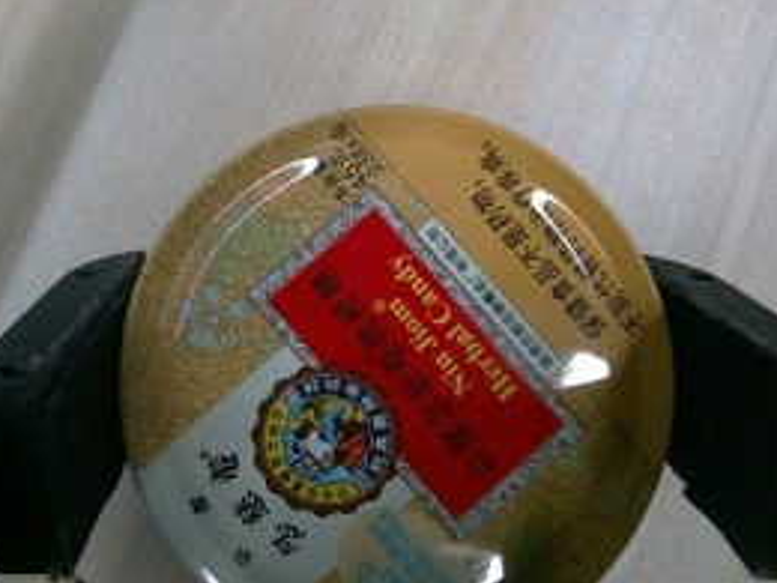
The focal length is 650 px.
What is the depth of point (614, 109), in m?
0.108
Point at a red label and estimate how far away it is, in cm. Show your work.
Location: (366, 306)
Opposite edges: (321, 255), (510, 472)
Size in the image = sqrt((510 - 321)^2 + (472 - 255)^2) = 288 px
Actual size: about 3.2 cm
Distance = focal length * actual size / size in the image = 650 * 3.2 / 288 = 7.2 cm
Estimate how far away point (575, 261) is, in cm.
7.3
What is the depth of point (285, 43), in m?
0.108
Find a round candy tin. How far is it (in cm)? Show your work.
Location: (398, 375)
Opposite edges: (124, 358), (667, 358)
Size in the image = 667 - 124 = 543 px
Actual size: about 6.3 cm
Distance = focal length * actual size / size in the image = 650 * 6.3 / 543 = 7.5 cm
